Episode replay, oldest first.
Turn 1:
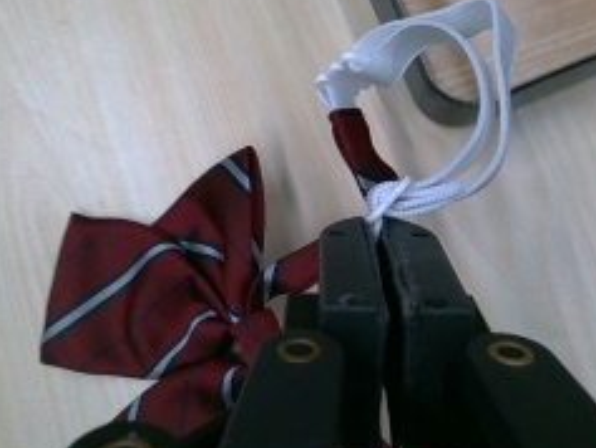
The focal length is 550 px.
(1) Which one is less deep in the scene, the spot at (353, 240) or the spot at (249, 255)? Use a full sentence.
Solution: Looking at the spot at (353, 240) and the spot at (249, 255), what sits nearer the lens is the spot at (353, 240).
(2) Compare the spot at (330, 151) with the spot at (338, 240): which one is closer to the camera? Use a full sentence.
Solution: Comparing the spot at (330, 151) with the spot at (338, 240), the nearer to the camera is the spot at (338, 240).
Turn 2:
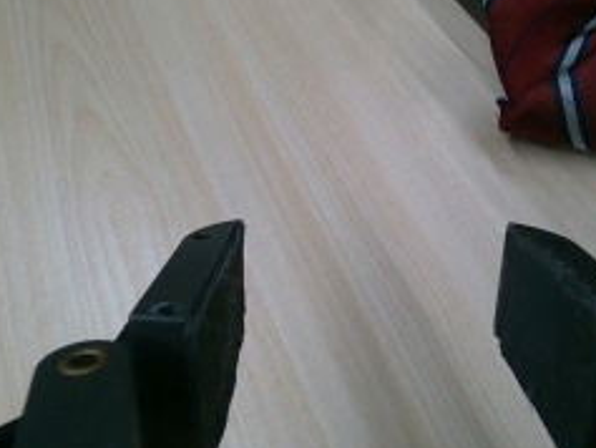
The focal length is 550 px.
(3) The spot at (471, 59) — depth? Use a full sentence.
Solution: Looking through the camera, the spot at (471, 59) is about 210 mm away.
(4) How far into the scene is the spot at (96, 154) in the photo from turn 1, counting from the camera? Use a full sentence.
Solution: The estimated depth of the spot at (96, 154) in the photo from turn 1 from the camera is 231 mm.
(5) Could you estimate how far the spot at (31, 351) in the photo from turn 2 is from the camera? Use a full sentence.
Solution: Relative to the camera, the spot at (31, 351) in the photo from turn 2 sits at a depth of 194 mm.
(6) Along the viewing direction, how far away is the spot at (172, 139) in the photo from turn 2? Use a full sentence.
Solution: The camera sees the spot at (172, 139) in the photo from turn 2 at a depth of 220 mm.
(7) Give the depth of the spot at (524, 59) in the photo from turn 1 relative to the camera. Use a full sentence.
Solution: The depth of the spot at (524, 59) in the photo from turn 1 is 211 mm.
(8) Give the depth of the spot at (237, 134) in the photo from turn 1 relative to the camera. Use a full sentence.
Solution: By my estimate, the spot at (237, 134) in the photo from turn 1 is 228 mm from the camera.
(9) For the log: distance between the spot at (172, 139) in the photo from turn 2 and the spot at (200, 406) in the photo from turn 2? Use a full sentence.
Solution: Taking depth into account, the spot at (172, 139) in the photo from turn 2 and the spot at (200, 406) in the photo from turn 2 are 160 mm apart.
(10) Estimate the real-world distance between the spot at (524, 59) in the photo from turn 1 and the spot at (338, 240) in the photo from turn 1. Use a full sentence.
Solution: From the spot at (524, 59) in the photo from turn 1 to the spot at (338, 240) in the photo from turn 1 it is 156 mm.
